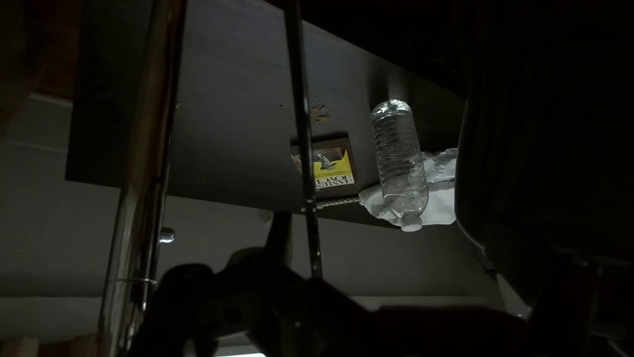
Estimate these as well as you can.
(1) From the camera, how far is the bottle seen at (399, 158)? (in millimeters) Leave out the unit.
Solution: 493
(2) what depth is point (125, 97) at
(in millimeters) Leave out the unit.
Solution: 487
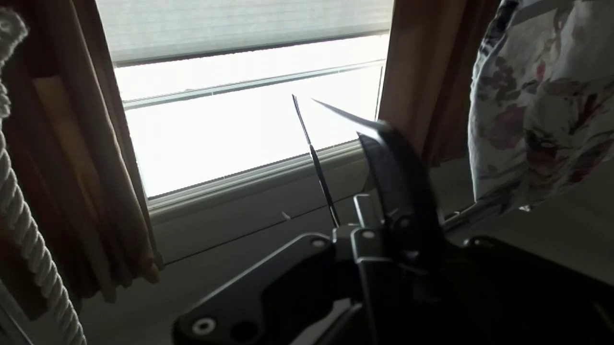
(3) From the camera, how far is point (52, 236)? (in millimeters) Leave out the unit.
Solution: 1061
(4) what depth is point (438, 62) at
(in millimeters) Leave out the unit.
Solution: 1330
